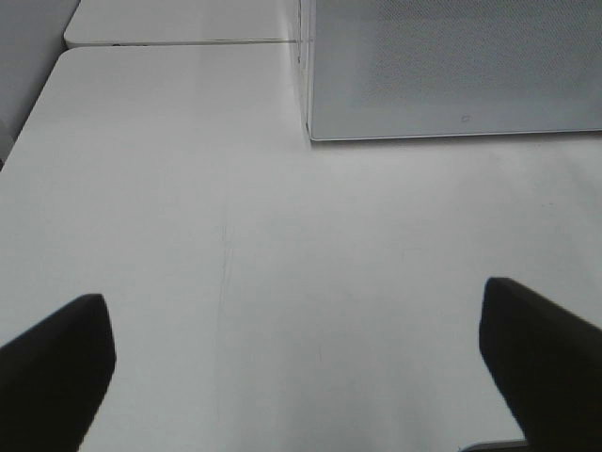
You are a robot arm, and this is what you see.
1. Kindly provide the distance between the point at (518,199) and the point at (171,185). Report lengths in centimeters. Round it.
36 centimeters.
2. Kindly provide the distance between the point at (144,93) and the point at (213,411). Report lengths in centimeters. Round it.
42 centimeters.
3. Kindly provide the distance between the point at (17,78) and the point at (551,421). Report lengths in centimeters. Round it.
66 centimeters.
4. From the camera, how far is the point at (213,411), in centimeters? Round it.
34 centimeters.
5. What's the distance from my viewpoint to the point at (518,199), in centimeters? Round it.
48 centimeters.
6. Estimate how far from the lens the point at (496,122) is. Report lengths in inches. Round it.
20 inches.
